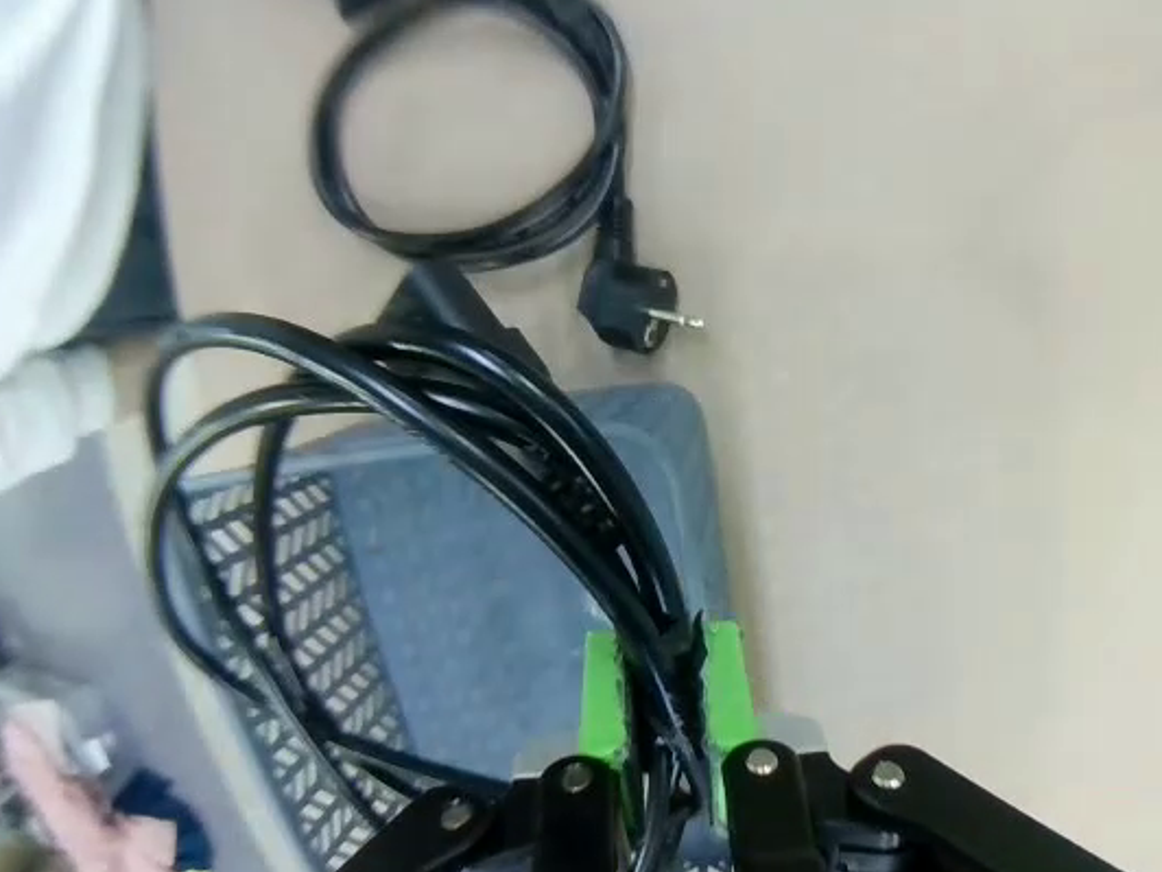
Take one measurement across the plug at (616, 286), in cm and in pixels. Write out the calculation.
Real size ≈ 3.5 cm
Endpoints: (579, 309), (650, 267)
Size in the image = √((650 - 579)² + (309 - 267)²) = 82 px
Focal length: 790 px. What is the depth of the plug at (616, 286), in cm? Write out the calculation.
Distance = focal length · real size / size in the image = 790 · 3.5 / 82 = 33.7 cm
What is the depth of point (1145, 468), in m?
0.341
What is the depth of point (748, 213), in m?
0.333
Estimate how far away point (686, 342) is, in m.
0.355
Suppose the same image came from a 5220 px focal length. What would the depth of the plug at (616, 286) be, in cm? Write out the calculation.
Distance = focal length · real size / size in the image = 5220 · 3.5 / 82 = 222.8 cm
